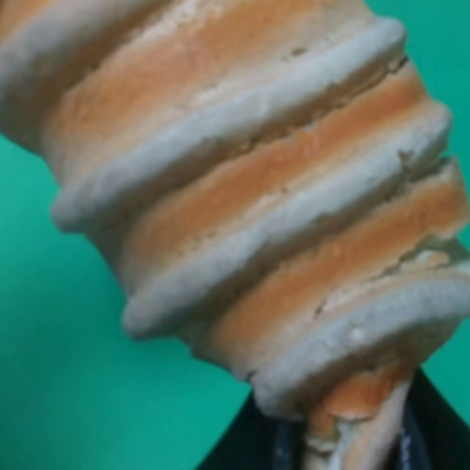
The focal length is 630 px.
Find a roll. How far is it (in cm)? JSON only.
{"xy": [238, 180], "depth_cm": 8.7}
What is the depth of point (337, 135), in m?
0.090
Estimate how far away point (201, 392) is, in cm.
32.9
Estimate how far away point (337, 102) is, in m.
0.090
